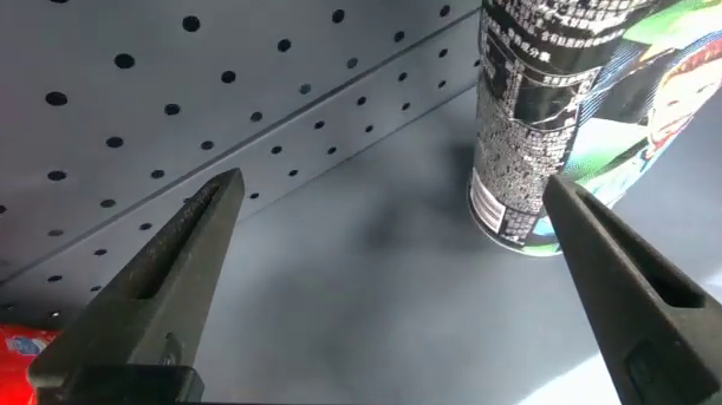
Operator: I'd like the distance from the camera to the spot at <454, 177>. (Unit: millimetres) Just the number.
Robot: 210
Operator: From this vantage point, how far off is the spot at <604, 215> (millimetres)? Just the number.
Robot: 101
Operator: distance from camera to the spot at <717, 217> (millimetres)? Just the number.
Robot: 175
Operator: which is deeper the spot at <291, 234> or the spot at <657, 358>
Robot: spot at <291, 234>
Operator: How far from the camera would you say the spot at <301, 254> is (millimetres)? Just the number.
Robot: 203
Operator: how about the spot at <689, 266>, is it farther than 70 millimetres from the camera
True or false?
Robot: True.
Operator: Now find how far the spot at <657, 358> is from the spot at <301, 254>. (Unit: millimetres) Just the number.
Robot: 156
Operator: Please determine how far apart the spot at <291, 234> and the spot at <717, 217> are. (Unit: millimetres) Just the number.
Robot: 205
